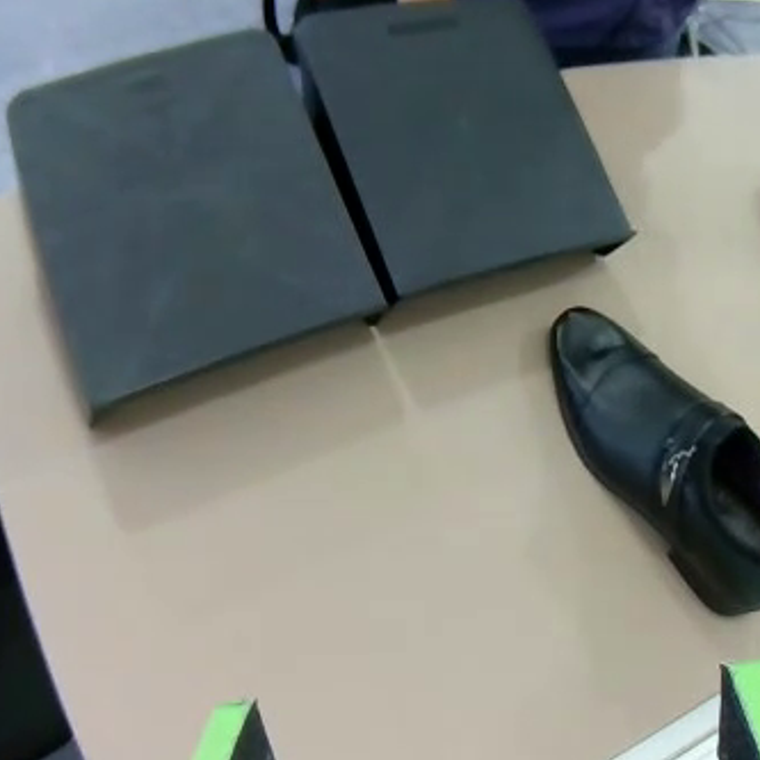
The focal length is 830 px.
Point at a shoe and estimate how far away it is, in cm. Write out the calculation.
Location: (674, 455)
Edge pixels: (621, 500), (726, 409)
Apparent size = sqrt((726 - 621)**2 + (500 - 409)**2) = 139 px
Actual size ~ 10.3 cm
Distance = focal length * actual size / apparent size = 830 * 10.3 / 139 = 61.5 cm
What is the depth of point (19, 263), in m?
0.562
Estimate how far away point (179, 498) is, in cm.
53.4
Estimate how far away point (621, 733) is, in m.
0.553
